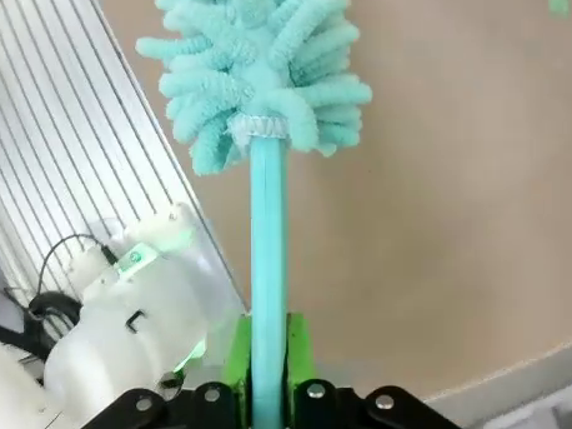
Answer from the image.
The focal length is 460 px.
1. does the spot at <286, 71> exceed 6 cm in distance from the camera
(Y/N)
Y.
2. Please tell me the depth of the spot at <224, 300> as seen from the camera.
56.9 cm.
3. The spot at <565, 113> — depth?
33.4 cm.
4. Can you tell how far the spot at <34, 270> is from the camera?
70.4 cm.
5. Between the spot at <179, 240> and the spot at <502, 363>, which is at greater depth?
The spot at <179, 240>.
6. Give the 3D distance separating the spot at <286, 71> and the spot at <224, 300>.
47.6 cm.
7. At what distance from the camera does the spot at <362, 297> appear?
43.6 cm.
